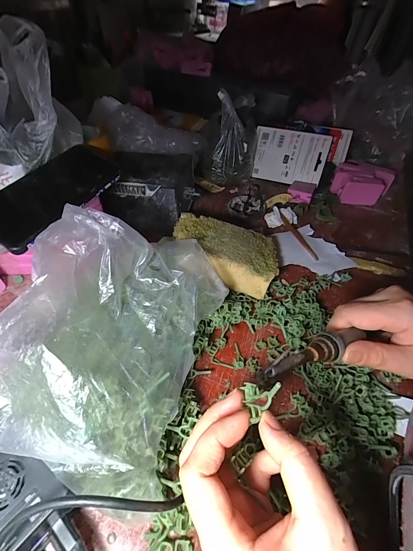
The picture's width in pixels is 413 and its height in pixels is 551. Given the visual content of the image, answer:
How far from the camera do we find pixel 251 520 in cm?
16.4

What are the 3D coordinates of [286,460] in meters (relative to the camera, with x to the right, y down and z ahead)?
(0.044, 0.101, 0.150)

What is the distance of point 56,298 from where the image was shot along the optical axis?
197 millimetres

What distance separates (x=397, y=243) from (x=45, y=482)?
577 millimetres

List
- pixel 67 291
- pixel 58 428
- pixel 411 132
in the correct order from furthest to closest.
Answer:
pixel 411 132, pixel 67 291, pixel 58 428

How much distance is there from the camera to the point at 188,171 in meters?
0.445

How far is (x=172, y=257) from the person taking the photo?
0.298 m

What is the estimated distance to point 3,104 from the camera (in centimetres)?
30.2

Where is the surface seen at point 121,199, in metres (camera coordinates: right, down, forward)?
(-0.125, -0.112, 0.403)

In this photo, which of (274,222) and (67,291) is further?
(274,222)

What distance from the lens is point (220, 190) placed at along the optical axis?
1.816 feet

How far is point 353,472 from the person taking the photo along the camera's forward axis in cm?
23.5

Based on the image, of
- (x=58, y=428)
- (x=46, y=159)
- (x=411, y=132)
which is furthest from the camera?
(x=411, y=132)

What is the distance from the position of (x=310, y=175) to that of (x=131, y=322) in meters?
0.496

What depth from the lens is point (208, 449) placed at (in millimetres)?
153

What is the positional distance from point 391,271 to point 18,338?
0.476 m

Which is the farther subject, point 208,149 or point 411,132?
point 411,132

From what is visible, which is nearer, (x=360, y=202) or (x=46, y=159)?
(x=46, y=159)

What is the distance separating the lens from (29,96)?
0.965ft

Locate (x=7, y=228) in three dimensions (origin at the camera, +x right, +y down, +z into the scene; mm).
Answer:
(-208, -49, 284)

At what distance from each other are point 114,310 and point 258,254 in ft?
0.666

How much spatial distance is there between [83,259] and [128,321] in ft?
0.221

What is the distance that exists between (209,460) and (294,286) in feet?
0.928
